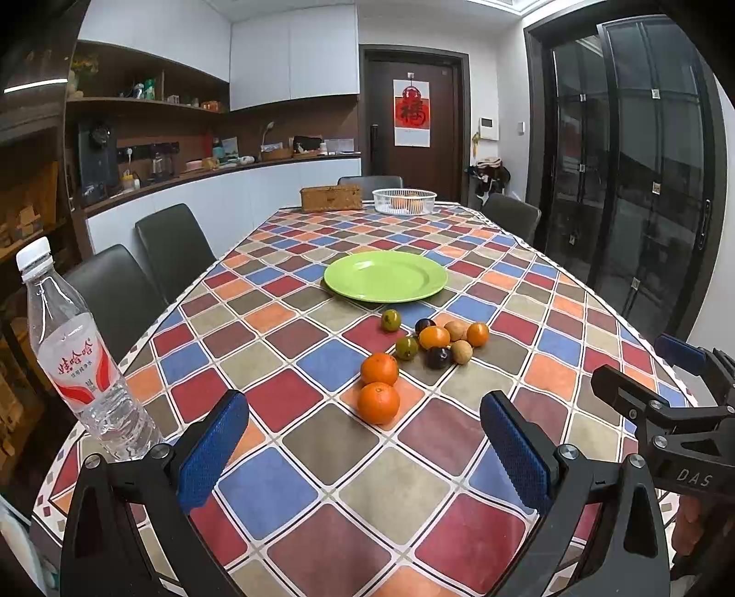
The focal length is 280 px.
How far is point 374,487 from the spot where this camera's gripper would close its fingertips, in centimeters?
12.7

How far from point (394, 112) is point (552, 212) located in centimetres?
161.9

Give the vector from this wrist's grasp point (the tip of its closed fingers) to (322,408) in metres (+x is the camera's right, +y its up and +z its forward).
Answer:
(-0.042, -0.063, 0.144)

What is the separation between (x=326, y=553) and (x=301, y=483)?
0.066 metres

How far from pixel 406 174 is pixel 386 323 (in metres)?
2.457

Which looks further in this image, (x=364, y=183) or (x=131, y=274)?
(x=364, y=183)

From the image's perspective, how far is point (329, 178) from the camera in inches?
78.86

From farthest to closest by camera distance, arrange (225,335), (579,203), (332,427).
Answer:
(579,203)
(225,335)
(332,427)

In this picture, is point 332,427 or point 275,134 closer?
point 332,427

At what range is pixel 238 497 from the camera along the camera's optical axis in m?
0.182

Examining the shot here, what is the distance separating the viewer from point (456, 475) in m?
0.202

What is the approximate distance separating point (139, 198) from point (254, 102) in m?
1.402

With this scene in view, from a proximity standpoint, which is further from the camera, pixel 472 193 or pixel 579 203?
pixel 472 193

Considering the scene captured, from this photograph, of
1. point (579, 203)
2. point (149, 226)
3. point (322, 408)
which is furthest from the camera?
point (579, 203)

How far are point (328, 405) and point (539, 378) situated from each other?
0.251 meters

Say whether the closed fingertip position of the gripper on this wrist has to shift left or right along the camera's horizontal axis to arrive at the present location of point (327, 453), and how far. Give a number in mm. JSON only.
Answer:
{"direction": "left", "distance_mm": 33}

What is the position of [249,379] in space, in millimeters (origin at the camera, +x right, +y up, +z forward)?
(-136, -79, 308)

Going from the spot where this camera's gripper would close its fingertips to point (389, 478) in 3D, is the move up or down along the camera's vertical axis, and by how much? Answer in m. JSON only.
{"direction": "down", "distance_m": 0.103}

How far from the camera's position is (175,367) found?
1.049 ft

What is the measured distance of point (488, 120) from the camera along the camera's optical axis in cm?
194.4

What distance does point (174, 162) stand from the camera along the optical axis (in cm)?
146.4

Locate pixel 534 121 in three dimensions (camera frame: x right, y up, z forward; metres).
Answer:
(1.234, 1.391, 1.429)

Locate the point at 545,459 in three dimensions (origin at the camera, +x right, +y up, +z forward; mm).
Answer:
(52, -42, 61)

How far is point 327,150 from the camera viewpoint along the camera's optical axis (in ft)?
6.754

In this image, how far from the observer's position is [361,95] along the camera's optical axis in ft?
5.775

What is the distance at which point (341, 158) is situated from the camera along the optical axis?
76.00 inches

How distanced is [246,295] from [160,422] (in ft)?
0.972
